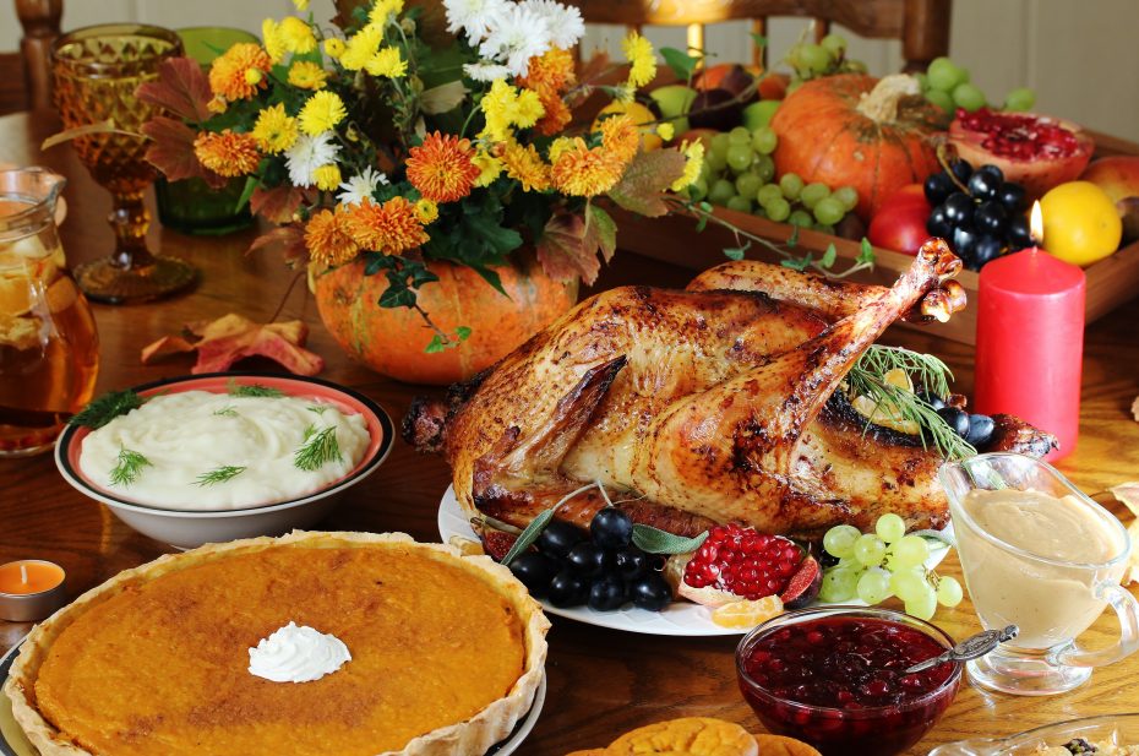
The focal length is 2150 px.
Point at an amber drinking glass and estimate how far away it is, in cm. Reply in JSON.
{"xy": [118, 156], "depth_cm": 147.9}
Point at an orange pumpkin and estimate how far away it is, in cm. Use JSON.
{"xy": [446, 309], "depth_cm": 130.8}
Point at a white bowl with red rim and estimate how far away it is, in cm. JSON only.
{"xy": [236, 517], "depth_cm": 113.5}
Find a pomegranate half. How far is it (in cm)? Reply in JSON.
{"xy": [1023, 147], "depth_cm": 148.3}
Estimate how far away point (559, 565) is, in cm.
110.0
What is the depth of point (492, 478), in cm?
115.3
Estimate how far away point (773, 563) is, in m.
1.095
